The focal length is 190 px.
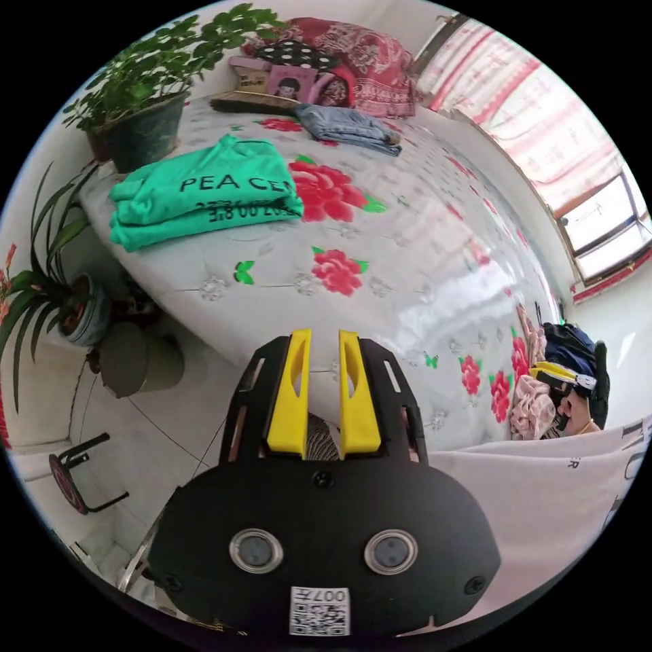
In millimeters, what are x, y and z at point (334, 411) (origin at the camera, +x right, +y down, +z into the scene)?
(9, 117, 261)

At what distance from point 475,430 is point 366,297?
1.287 feet

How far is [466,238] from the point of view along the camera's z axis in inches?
20.43

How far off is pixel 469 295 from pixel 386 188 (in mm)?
372

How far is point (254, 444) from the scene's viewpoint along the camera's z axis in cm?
5.9

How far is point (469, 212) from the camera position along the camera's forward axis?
2.066 ft

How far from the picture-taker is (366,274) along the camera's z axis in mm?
324

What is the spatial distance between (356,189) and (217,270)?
0.374 m

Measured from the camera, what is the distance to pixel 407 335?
31.8 centimetres

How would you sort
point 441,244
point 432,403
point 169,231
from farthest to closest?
point 441,244
point 432,403
point 169,231

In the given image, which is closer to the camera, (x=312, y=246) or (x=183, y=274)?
(x=183, y=274)

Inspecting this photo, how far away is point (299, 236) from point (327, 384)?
24.3cm

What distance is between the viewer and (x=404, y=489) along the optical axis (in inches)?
1.68

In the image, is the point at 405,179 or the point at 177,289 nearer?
the point at 177,289

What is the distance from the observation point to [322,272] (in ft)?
0.963

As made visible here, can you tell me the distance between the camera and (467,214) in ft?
1.994

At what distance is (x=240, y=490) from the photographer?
0.135 feet

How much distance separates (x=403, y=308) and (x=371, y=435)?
30.5 centimetres

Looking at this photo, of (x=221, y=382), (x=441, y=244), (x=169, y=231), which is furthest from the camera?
(x=221, y=382)

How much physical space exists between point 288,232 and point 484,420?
1.945ft

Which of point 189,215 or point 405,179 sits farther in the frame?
point 405,179

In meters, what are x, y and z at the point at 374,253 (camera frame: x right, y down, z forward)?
(0.089, -0.148, 0.345)

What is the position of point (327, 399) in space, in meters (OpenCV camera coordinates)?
(-0.002, 0.096, 0.255)
